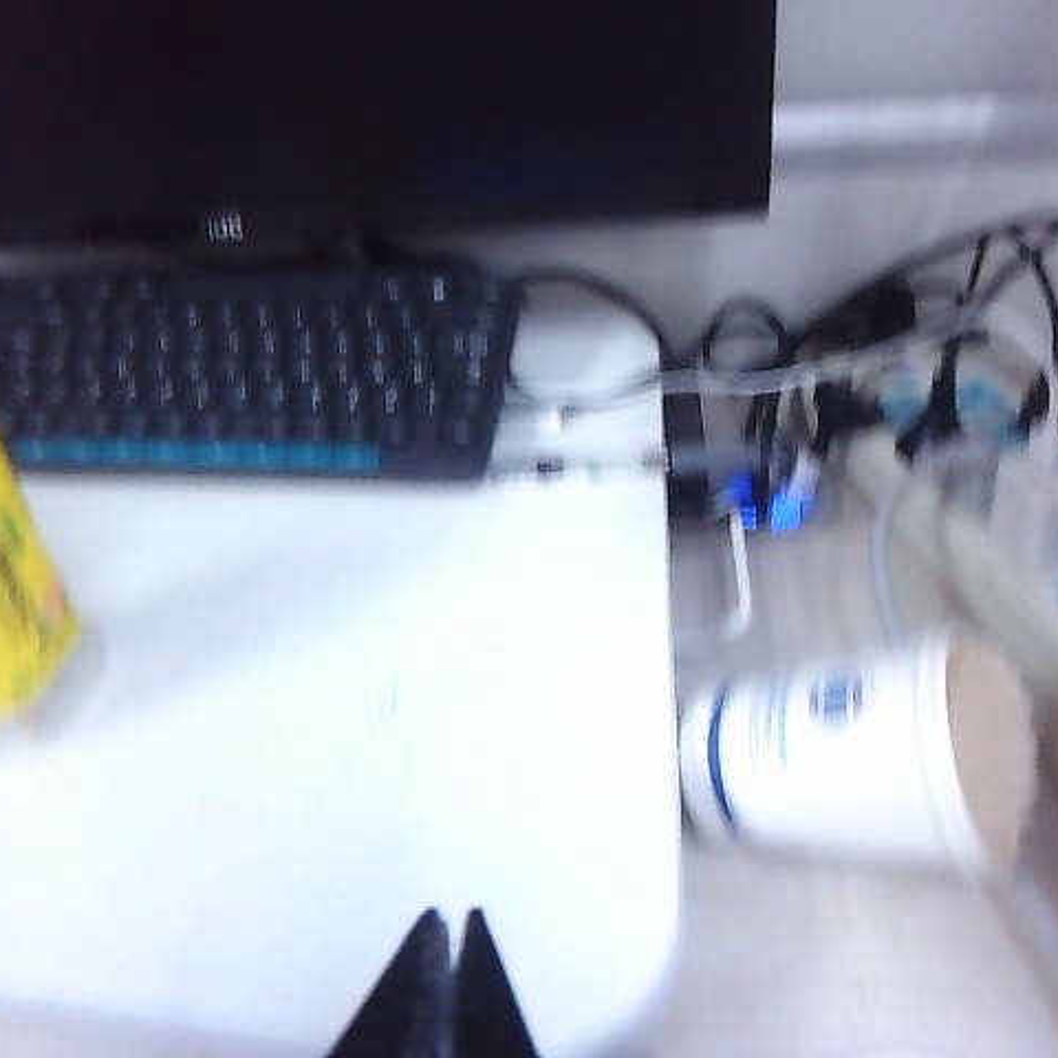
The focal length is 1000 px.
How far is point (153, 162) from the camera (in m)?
0.50
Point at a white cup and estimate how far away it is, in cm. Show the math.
Location: (895, 754)
Edges: (684, 719), (1032, 762)
Size in pixels = sqrt((1032 - 684)^2 + (762 - 719)^2) = 351 px
Real size ≈ 10.9 cm
Distance = focal length * real size / size in pixels = 1000 * 10.9 / 351 = 31.1 cm
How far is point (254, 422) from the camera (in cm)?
47.7
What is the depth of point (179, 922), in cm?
28.6
